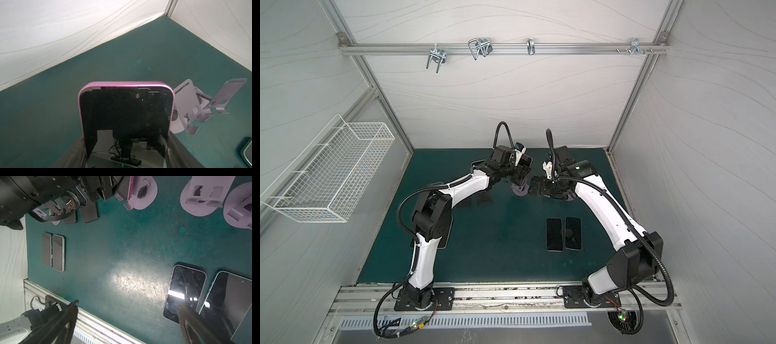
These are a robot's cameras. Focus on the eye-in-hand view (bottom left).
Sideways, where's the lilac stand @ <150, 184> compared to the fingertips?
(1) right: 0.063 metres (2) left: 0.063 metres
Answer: 1
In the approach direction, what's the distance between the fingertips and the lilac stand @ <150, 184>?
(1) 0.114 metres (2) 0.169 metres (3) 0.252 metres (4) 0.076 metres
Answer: 3
